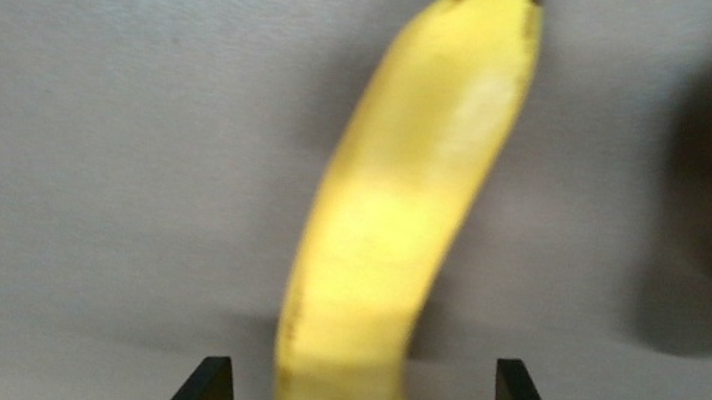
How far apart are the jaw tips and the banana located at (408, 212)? 6.9 cm
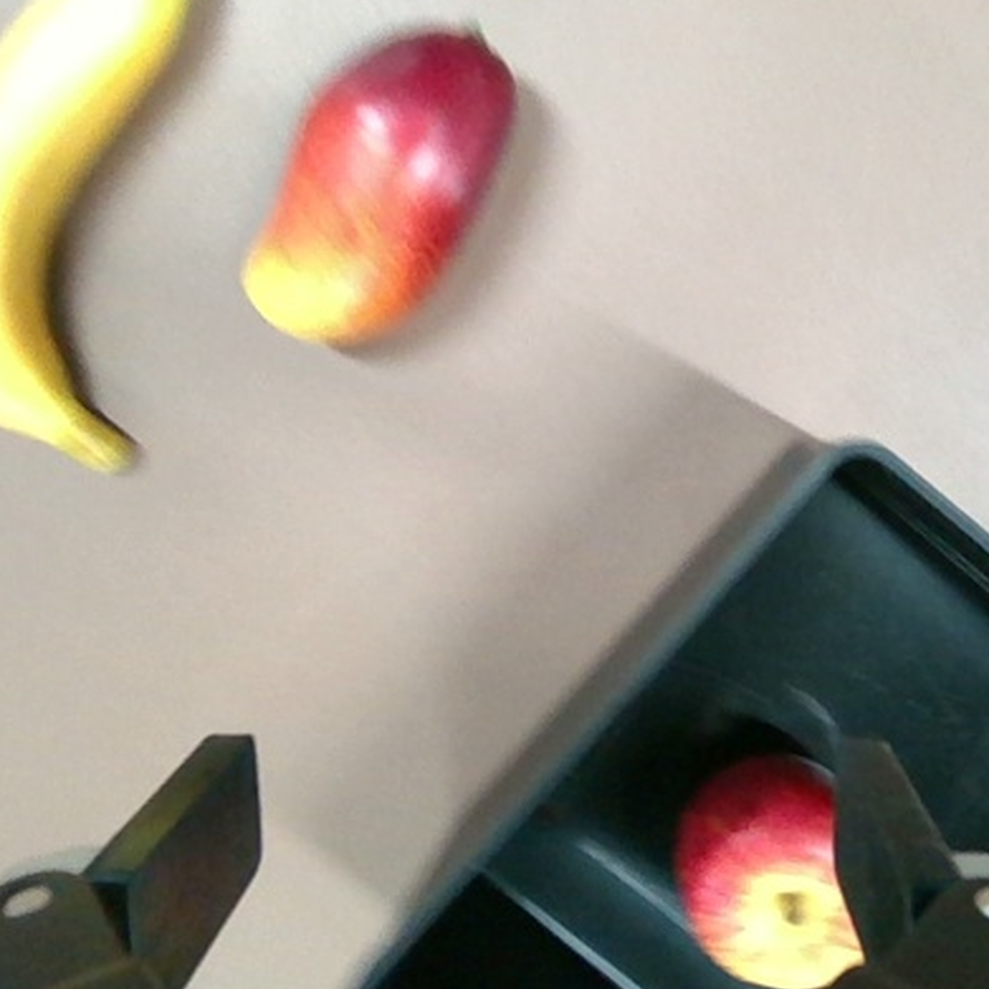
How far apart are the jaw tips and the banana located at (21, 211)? 31.2 cm
